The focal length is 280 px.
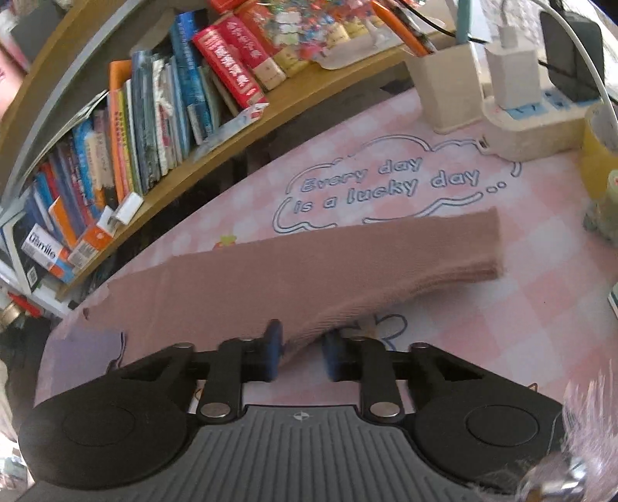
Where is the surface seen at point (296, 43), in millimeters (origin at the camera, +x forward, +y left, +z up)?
(261, 3, 242)

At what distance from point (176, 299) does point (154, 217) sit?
423mm

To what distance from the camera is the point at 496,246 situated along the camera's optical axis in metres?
0.127

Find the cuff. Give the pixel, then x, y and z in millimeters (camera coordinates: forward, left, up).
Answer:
[491,247], at (128, -101, 5)

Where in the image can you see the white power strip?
(541, 128)

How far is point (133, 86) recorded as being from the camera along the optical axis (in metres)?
0.300

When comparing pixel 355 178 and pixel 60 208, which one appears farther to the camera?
pixel 60 208

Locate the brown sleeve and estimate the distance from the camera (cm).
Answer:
(309,270), 19.4 cm

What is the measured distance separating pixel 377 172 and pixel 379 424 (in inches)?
8.01

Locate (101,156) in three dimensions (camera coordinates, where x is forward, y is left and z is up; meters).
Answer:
(0.372, 0.325, 0.167)

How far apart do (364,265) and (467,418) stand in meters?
0.129

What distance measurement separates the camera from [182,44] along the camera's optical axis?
10.63 inches

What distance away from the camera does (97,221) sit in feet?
1.318

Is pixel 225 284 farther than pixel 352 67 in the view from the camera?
No

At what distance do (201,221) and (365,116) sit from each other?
0.227 m

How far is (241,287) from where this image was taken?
0.221m

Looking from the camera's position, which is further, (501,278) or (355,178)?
(355,178)

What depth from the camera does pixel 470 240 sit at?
13.7cm

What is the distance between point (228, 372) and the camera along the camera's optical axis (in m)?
0.071

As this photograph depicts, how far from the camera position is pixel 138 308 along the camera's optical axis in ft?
0.950
